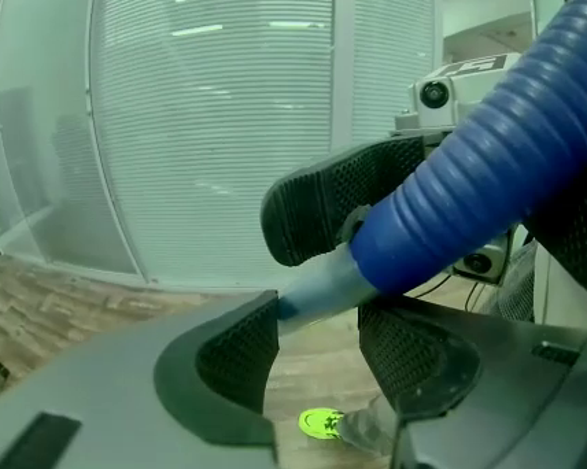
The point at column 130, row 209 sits 104.2cm from the camera.
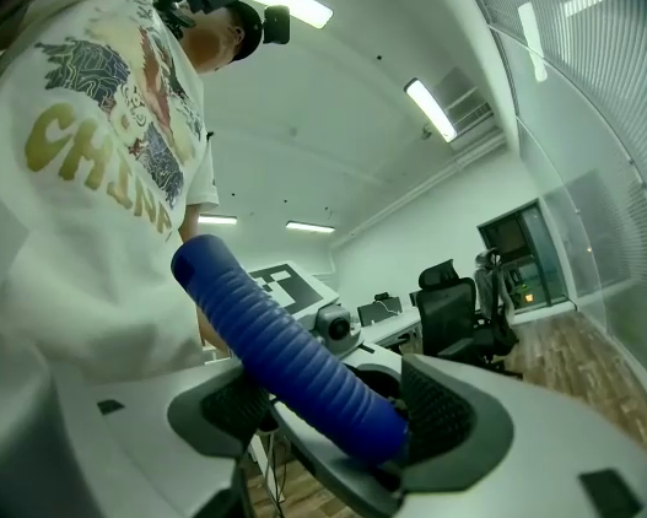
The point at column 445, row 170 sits 301.9cm from the camera.
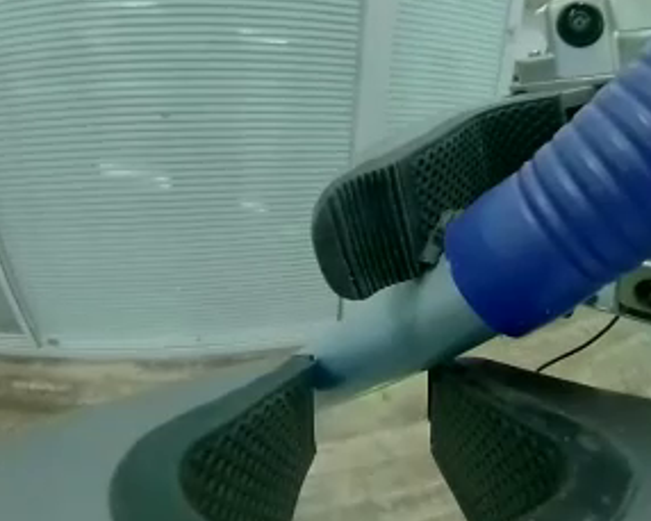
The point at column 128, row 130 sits 86.7cm from the camera.
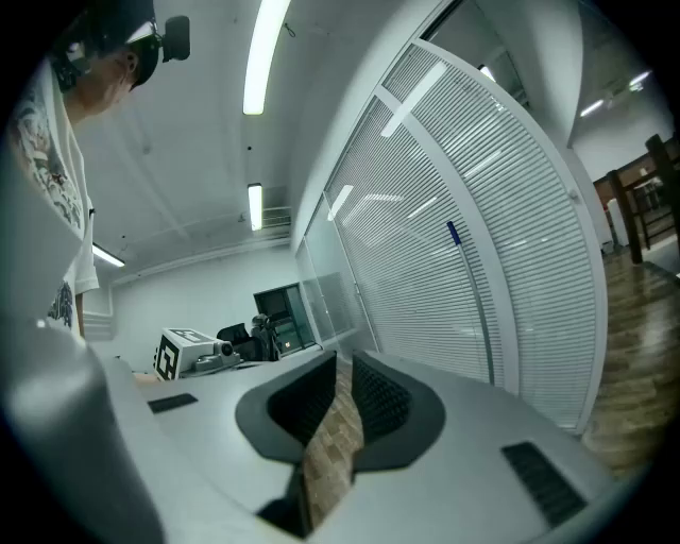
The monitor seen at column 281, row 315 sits 411.1cm from the camera.
